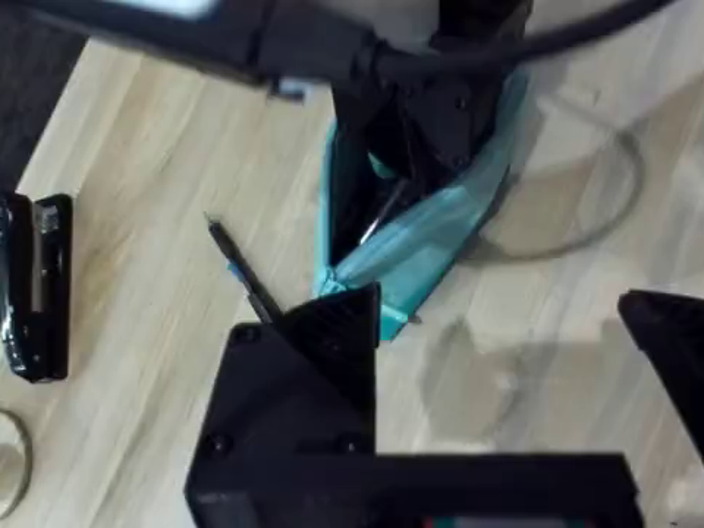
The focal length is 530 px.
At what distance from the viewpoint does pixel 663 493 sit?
32.1 cm

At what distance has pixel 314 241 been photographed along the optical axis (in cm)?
45.0

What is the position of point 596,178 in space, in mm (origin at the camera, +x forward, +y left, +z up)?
(378, -177, 62)

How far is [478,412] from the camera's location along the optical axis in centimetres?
37.2

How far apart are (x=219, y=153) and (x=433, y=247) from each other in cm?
24.7

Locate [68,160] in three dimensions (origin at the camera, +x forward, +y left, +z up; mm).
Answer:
(577, 296, 108)

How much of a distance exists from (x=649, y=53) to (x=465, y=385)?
27.8 centimetres

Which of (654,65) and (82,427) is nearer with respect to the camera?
(654,65)

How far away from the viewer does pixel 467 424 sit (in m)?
0.373

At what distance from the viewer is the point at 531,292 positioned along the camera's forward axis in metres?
0.377

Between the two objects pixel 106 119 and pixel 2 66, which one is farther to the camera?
pixel 2 66

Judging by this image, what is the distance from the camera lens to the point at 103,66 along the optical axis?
1.933 ft

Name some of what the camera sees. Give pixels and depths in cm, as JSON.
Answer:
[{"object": "black pen", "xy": [241, 272], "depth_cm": 46.0}, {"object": "stapler", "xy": [34, 286], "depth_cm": 51.4}, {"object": "bag", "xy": [420, 241], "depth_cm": 34.7}]

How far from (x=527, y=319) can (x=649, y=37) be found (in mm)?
228

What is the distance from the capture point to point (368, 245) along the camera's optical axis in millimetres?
331

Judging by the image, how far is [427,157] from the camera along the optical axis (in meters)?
0.300

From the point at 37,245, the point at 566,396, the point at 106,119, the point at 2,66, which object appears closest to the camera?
the point at 566,396

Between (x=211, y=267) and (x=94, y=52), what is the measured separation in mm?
304
